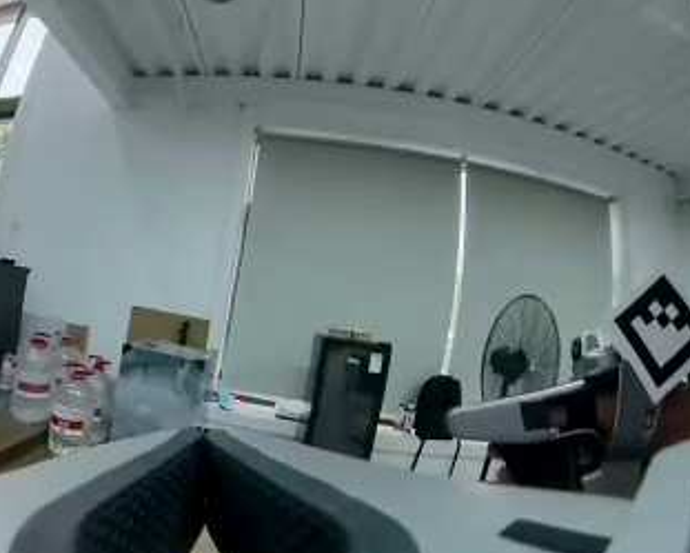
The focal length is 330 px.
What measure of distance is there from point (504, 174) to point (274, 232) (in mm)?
2145

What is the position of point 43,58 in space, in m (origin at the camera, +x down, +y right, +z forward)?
(-2.353, -2.848, 2.105)

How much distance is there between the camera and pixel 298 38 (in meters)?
2.025

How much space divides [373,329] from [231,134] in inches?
75.00

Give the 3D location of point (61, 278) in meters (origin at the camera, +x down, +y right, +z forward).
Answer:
(0.034, -2.211, 2.023)

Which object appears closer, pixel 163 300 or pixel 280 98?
pixel 163 300

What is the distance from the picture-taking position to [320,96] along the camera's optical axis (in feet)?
8.287

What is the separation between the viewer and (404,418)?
8.574 feet

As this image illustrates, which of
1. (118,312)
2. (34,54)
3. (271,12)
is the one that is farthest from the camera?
(34,54)

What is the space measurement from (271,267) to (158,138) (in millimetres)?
1427

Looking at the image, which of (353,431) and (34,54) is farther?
(34,54)

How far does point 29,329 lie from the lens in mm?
1867

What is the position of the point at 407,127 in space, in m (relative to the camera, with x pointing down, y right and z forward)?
(-1.175, 0.551, 2.741)

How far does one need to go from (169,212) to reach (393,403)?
7.542 ft

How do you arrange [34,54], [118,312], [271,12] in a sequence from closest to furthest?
[271,12] < [118,312] < [34,54]

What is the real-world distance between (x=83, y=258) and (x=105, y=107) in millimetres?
1415

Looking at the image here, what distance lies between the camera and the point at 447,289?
2888 millimetres

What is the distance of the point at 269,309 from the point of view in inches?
99.30

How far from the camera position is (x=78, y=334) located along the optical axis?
2.004m

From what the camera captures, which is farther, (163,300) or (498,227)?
(498,227)

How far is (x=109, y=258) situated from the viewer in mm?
2138

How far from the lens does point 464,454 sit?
2.598 metres

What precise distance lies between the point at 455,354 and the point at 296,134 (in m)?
2.186
